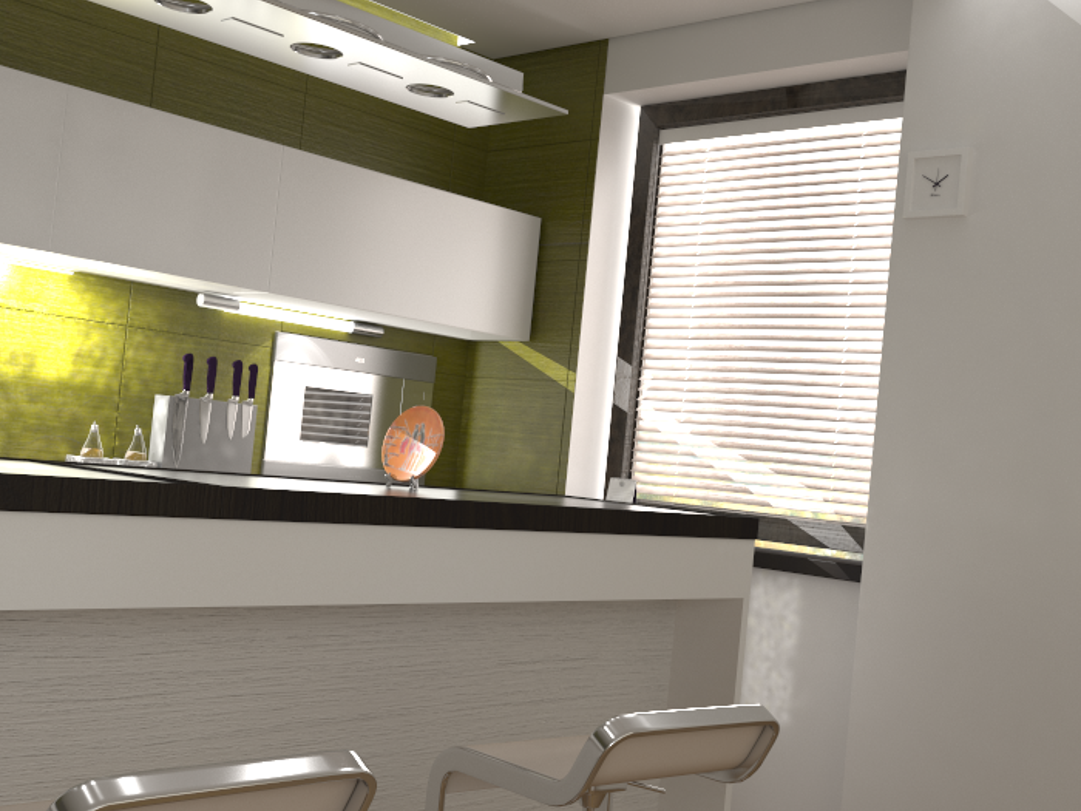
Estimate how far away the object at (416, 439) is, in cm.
313.9
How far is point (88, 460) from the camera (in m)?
3.793
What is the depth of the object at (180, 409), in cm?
397.2
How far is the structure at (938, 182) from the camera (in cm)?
365.0
